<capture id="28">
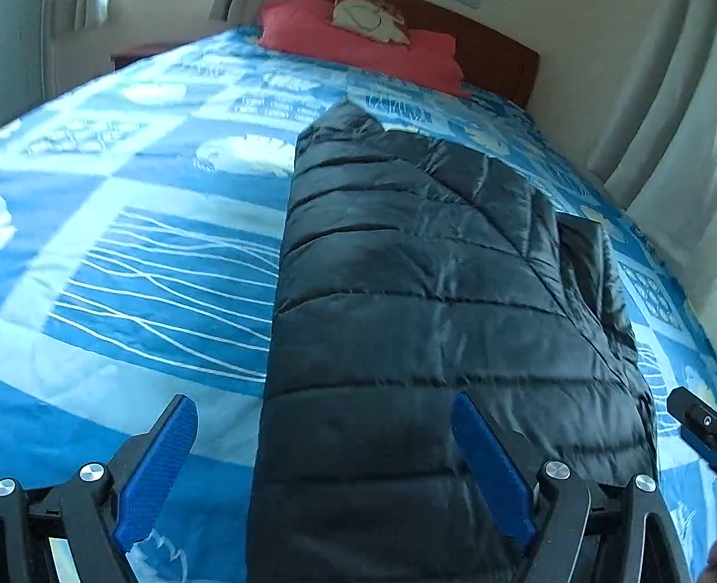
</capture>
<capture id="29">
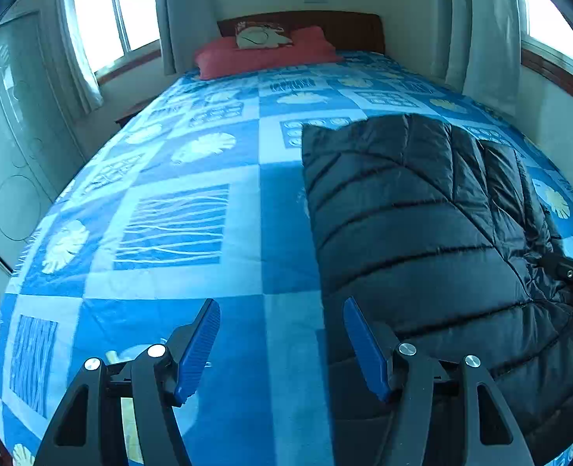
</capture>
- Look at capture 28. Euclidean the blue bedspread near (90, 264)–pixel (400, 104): 73 centimetres
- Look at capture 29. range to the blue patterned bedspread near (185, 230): 27 centimetres
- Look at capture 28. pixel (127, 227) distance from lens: 21 centimetres
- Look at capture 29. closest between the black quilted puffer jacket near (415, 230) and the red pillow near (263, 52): the black quilted puffer jacket
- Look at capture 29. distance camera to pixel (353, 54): 122 centimetres
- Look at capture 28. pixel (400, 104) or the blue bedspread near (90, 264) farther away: pixel (400, 104)
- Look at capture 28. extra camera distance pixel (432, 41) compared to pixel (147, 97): 77 centimetres
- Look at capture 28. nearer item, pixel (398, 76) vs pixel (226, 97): pixel (226, 97)
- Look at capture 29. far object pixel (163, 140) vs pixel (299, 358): pixel (163, 140)
